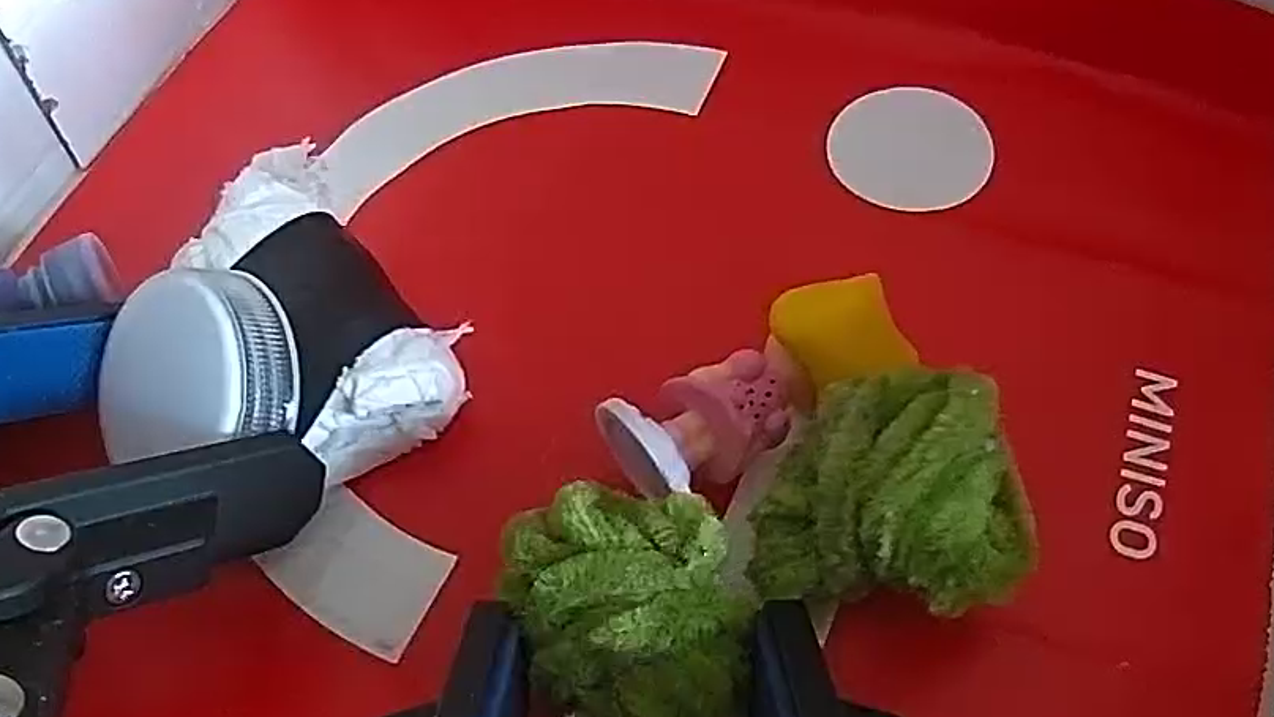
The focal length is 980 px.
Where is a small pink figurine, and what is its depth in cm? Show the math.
Position in the image: (712, 420)
Opposite edges: (615, 462), (810, 388)
Apparent span = √((810 - 615)² + (462 - 388)²) = 209 px
Actual span ≈ 3.1 cm
Depth = focal length × actual span / apparent span = 980 × 3.1 / 209 = 14.5 cm
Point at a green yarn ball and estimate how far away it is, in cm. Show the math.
Position in the image: (616, 585)
Opposite edges: (533, 674), (735, 588)
Apparent span = √((735 - 533)² + (674 - 588)²) = 220 px
Actual span ≈ 2.6 cm
Depth = focal length × actual span / apparent span = 980 × 2.6 / 220 = 11.6 cm
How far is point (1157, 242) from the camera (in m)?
0.159
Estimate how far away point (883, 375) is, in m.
0.130
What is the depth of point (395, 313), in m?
0.152
